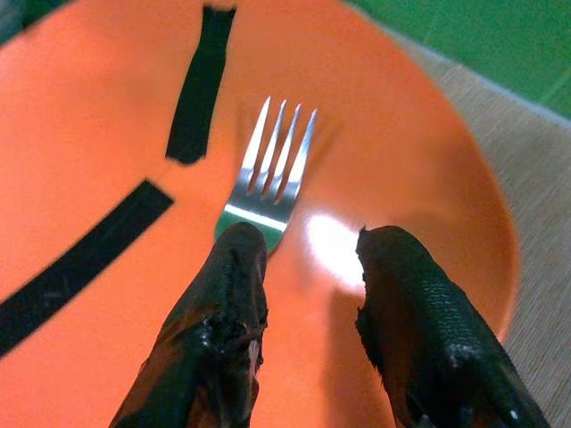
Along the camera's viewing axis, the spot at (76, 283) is 5.1 inches out.
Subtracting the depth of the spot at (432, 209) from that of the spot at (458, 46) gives 2.2 inches.
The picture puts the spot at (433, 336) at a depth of 2.5 inches.
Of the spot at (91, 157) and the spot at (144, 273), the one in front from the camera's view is the spot at (144, 273).
